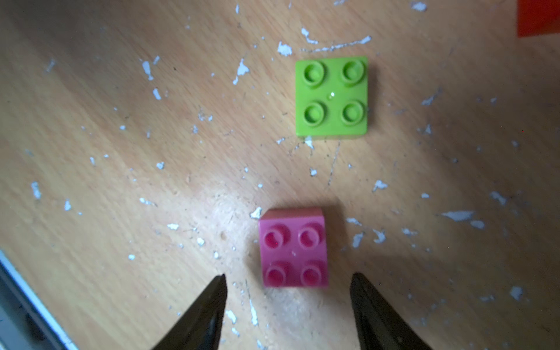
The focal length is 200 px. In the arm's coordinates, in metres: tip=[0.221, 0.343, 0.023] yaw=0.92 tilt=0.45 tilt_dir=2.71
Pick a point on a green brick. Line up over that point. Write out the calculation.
Green brick: pixel (331, 80)
Where the gripper would land: (283, 285)
Error right in the image ≈ 0.021 m
Error up in the image ≈ 0.089 m
Image right, in the arm's axes = (cos(yaw), sin(yaw)) = (cos(0.92), sin(0.92)) = (0.606, 0.796)
Image up, in the arm's axes = (-sin(yaw), cos(yaw)) = (-0.796, 0.606)
Move = error right * image right + error up * image up = 0.021 * (0.606, 0.796) + 0.089 * (-0.796, 0.606) = (-0.058, 0.071) m
Target = tip + move = (0.221, 0.343) + (-0.058, 0.071) = (0.163, 0.414) m
Distance to move = sqrt((-0.058)^2 + 0.071^2) = 0.092 m
Lined up already (within 0.02 m)? 0.092 >= 0.02, so no
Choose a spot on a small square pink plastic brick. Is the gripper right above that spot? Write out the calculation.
Small square pink plastic brick: pixel (292, 237)
Where the gripper would land: (283, 285)
Error right in the image ≈ 0.004 m
Error up in the image ≈ 0.023 m
Image right, in the arm's axes = (cos(yaw), sin(yaw)) = (cos(0.92), sin(0.92)) = (0.606, 0.796)
Image up, in the arm's axes = (-sin(yaw), cos(yaw)) = (-0.796, 0.606)
Move = error right * image right + error up * image up = 0.004 * (0.606, 0.796) + 0.023 * (-0.796, 0.606) = (-0.016, 0.017) m
Target = tip + move = (0.221, 0.343) + (-0.016, 0.017) = (0.205, 0.360) m
Distance to move = sqrt((-0.016)^2 + 0.017^2) = 0.023 m
Lined up (within 0.02 m)? 0.023 >= 0.02, so no
